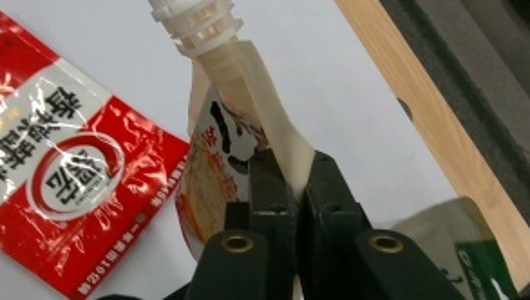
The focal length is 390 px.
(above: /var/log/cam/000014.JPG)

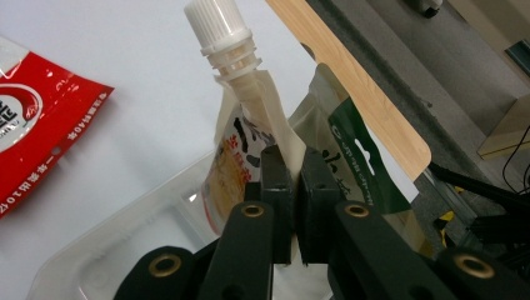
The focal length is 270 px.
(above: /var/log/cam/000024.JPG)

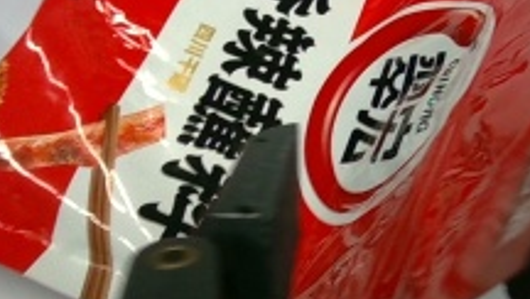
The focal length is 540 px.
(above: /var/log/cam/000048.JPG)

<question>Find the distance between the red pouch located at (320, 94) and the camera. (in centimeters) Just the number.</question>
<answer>16.7</answer>
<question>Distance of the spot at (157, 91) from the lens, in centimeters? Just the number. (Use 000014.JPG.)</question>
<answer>37.9</answer>
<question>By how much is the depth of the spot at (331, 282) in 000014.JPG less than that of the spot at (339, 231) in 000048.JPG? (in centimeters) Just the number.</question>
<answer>6.9</answer>
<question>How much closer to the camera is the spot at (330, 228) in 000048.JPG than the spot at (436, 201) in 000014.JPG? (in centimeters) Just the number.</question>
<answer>28.8</answer>
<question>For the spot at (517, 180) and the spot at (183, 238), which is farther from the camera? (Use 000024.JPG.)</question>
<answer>spot at (517, 180)</answer>
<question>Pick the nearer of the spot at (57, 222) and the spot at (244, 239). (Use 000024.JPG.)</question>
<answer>spot at (244, 239)</answer>
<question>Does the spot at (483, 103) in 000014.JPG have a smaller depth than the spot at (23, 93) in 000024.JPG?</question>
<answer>no</answer>
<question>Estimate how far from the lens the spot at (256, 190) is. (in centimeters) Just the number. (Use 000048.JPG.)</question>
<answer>8.3</answer>
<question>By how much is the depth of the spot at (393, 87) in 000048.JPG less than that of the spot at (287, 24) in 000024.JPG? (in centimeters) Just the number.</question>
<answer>25.7</answer>
